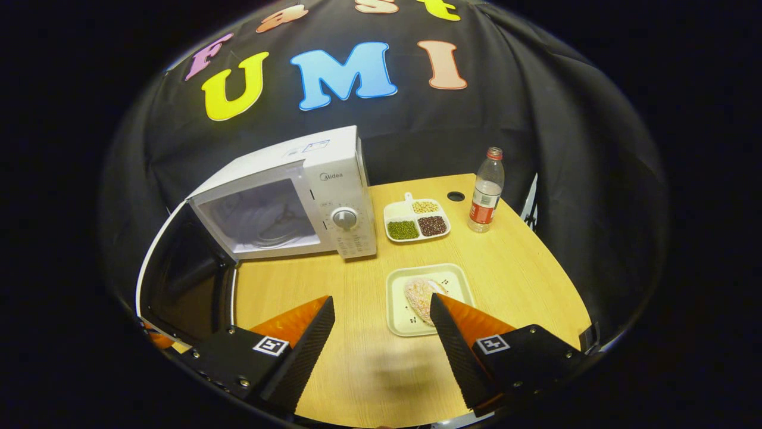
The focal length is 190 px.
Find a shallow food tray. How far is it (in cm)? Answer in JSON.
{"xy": [397, 210], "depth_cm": 52.1}
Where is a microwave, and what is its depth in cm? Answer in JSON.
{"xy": [284, 204], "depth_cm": 54.0}
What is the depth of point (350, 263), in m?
0.409
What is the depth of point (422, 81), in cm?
48.7
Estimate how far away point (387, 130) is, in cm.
59.6
